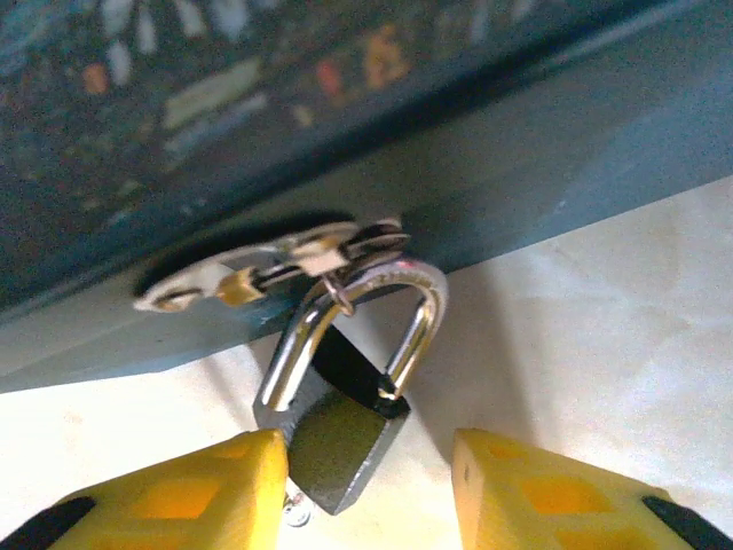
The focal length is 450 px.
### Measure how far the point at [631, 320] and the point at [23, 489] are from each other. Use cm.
17.9 cm

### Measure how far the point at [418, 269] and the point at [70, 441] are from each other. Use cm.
12.8 cm

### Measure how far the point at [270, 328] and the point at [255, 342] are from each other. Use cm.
1.3 cm

